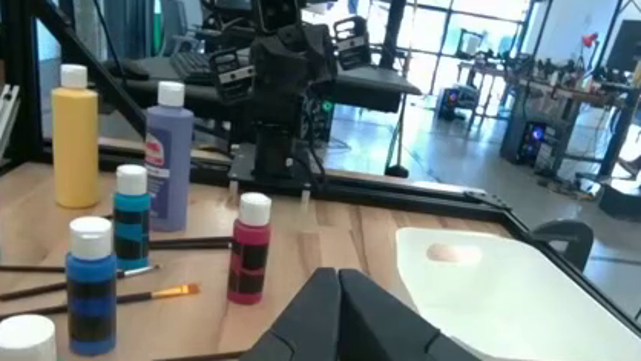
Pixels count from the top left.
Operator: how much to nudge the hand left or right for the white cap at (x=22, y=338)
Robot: Left: 13.9 cm.
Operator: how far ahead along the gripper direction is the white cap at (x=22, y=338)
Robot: 10.1 cm.
